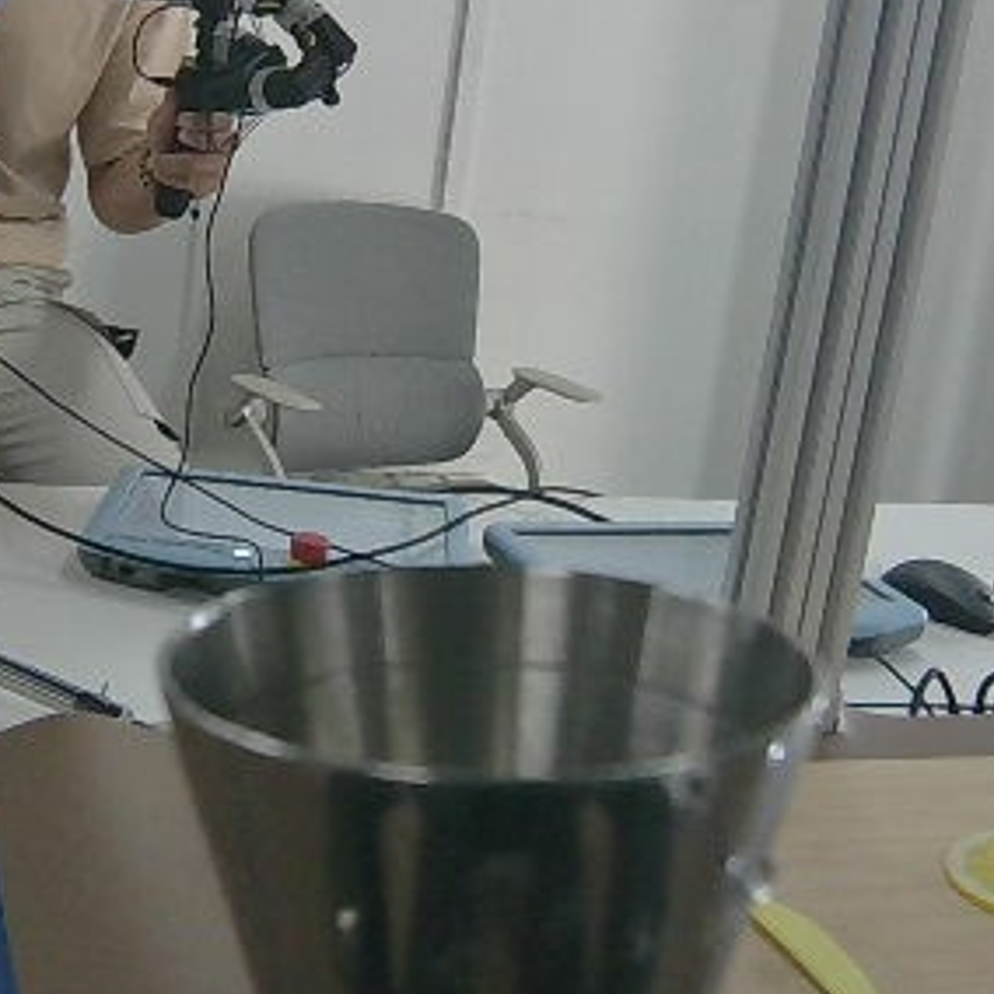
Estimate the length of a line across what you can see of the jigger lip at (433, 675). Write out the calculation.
Physical span ≈ 10.3 cm
Opposite edges: (159, 675), (810, 675)
Span in the image = 810 − 159 = 651 px
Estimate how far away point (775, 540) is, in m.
0.79
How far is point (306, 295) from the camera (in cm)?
258.2
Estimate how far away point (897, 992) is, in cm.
57.5
